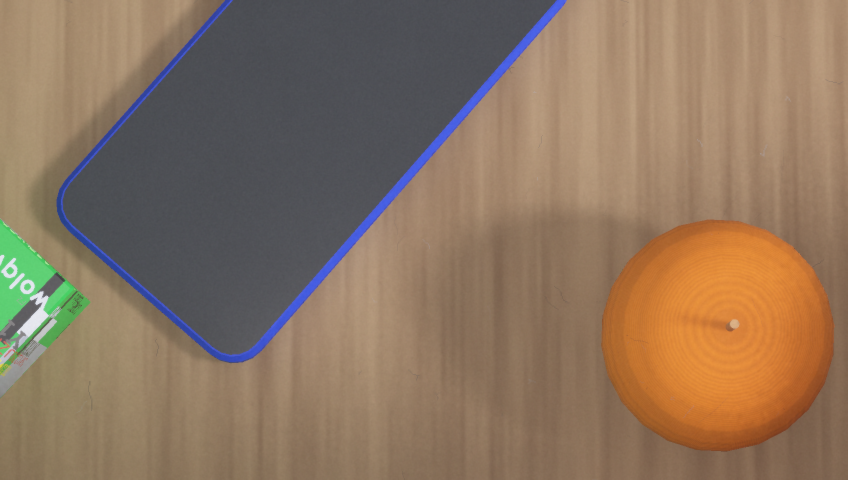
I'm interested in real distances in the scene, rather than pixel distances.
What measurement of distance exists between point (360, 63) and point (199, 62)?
0.047m

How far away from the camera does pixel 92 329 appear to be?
821mm

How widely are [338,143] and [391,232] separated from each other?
31mm

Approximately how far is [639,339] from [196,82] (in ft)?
0.505

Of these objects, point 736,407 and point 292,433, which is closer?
point 736,407

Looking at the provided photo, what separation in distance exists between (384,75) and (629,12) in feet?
0.249

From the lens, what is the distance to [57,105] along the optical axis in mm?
828

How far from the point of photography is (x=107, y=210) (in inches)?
32.13

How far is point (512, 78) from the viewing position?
0.830m

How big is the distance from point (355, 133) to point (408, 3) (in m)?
0.042

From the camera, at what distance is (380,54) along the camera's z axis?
32.37 inches

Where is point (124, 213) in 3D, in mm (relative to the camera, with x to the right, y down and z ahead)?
(-87, -8, 816)

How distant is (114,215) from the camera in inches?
32.13

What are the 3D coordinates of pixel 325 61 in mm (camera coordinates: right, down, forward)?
(-29, -52, 822)

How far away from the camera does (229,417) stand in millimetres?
818

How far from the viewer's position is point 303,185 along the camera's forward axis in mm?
818

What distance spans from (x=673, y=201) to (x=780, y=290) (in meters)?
0.069

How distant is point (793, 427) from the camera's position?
0.820m

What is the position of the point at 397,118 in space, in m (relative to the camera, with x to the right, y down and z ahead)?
(-0.008, -0.036, 0.820)
